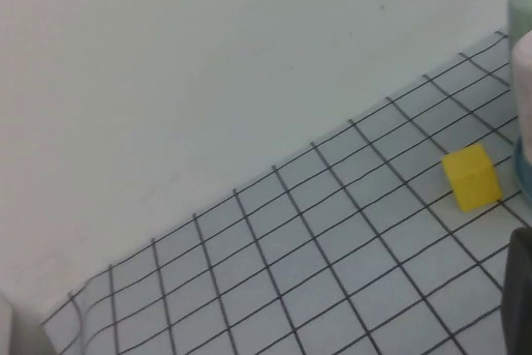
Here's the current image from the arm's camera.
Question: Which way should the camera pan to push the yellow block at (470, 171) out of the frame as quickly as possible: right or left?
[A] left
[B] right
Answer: A

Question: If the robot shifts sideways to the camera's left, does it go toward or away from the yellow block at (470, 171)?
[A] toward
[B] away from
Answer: B

